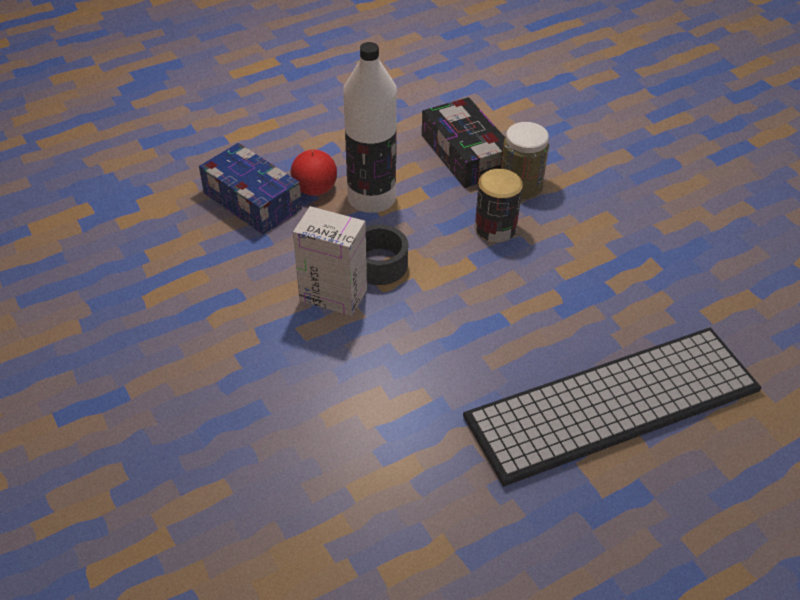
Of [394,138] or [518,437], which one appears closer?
[518,437]

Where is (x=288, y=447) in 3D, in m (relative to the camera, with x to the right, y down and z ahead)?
(-0.160, 0.211, 1.361)

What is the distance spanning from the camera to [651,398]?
4.611 feet

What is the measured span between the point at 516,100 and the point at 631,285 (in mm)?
541

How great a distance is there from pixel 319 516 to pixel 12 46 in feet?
4.436

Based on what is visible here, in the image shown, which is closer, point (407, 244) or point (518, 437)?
point (518, 437)

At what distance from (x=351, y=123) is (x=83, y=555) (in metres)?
0.783

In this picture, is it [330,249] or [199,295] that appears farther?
[199,295]

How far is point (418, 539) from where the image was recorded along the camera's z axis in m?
1.264

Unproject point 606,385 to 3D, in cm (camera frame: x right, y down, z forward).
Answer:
(30.9, 12.8, 142.4)

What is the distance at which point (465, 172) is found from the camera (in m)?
1.722

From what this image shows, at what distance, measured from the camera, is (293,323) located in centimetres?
152.2

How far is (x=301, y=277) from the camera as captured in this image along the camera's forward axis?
59.44 inches

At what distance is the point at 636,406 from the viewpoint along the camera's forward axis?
1395mm

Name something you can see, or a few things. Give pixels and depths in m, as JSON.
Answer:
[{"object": "box", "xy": [463, 139], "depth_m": 1.750}]

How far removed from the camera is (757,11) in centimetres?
218.2

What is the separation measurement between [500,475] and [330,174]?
2.138 ft

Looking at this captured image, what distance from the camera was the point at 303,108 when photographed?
6.276ft
